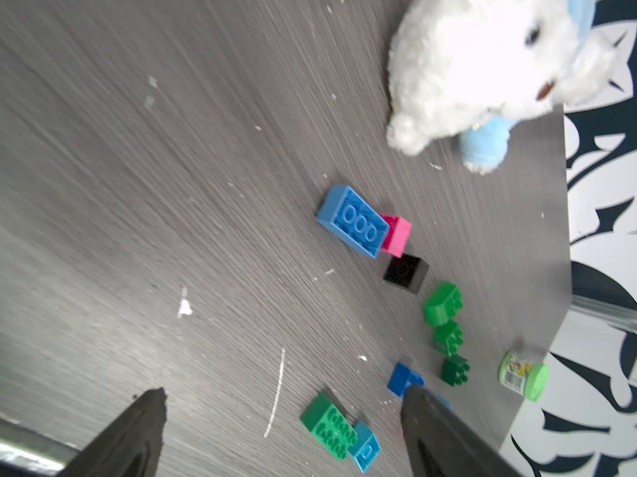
Operator: How far off are the gripper fingertips from the small blue brick at (x=351, y=219)?
Robot: 16.4 centimetres
Operator: How far left or right of the fingertips is the green brick at (x=325, y=423)?
Robot: right by 4.2 centimetres
Operator: What's the distance between the gripper's fingertips and the pink brick at (x=393, y=246)?
Robot: 19.4 centimetres
Operator: Tell me how far into the scene the green brick at (x=325, y=423) sits, measured from the camera.
Robot: 26.7 centimetres
Operator: which way in the cam pic up or down so the jaws face the green brick at (x=325, y=423)
Robot: down
